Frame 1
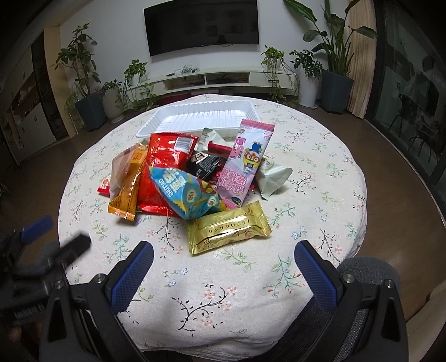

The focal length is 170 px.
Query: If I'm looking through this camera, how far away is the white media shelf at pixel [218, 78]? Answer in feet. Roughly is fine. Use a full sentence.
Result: Along the camera's viewing axis, the white media shelf at pixel [218, 78] is 6 ft out.
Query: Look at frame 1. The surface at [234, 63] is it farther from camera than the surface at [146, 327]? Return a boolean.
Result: true
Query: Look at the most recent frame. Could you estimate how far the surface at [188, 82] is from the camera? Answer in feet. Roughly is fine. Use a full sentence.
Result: The surface at [188, 82] sits 6 ft from the camera.
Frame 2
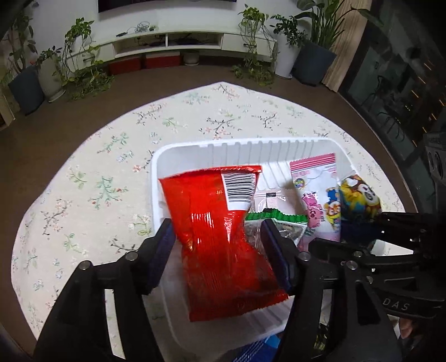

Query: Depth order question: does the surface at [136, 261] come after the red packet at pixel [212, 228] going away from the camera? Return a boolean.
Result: false
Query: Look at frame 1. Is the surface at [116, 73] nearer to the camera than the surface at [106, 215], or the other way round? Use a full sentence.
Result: Of the surface at [106, 215] and the surface at [116, 73], the one in front from the camera's view is the surface at [106, 215].
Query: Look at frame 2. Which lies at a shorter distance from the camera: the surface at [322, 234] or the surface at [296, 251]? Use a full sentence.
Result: When the surface at [322, 234] and the surface at [296, 251] are compared by distance to the camera, the closer is the surface at [296, 251].
